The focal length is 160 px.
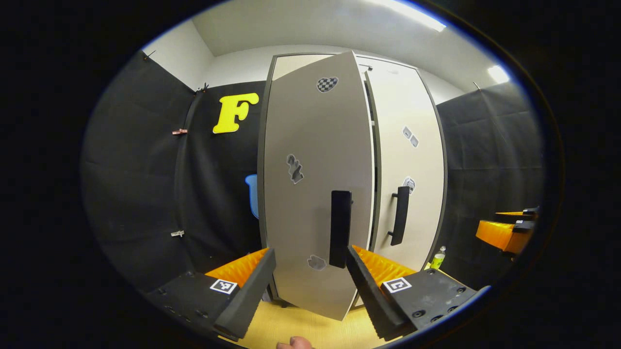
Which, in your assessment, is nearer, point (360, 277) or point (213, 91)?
point (360, 277)

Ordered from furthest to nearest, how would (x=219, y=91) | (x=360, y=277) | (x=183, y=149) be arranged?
(x=219, y=91)
(x=183, y=149)
(x=360, y=277)

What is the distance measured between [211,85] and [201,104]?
0.255 m

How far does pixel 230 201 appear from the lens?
0.860 meters

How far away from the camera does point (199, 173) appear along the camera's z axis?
793 mm

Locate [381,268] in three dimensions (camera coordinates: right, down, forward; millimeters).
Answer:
(53, 79, 88)

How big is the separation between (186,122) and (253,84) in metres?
0.578

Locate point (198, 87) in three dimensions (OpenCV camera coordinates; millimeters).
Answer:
(-919, -825, 807)

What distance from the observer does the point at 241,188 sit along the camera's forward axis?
34.77 inches

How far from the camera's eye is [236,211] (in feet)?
2.851

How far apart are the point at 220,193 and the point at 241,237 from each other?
0.354 meters

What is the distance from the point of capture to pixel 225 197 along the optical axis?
33.56 inches

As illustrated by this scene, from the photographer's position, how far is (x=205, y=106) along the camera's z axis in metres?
0.817

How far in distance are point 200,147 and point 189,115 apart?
331 millimetres

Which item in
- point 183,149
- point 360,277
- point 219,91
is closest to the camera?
point 360,277

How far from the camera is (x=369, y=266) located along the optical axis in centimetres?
9.4

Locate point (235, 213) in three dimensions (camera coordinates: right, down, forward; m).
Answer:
(-0.468, 0.264, 0.867)

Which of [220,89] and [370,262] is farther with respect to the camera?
[220,89]

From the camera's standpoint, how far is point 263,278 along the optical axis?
9.4 centimetres

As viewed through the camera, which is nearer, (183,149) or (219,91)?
(183,149)

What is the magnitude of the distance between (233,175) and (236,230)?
403 millimetres

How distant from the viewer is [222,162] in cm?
85.6

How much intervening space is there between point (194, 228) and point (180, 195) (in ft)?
0.843
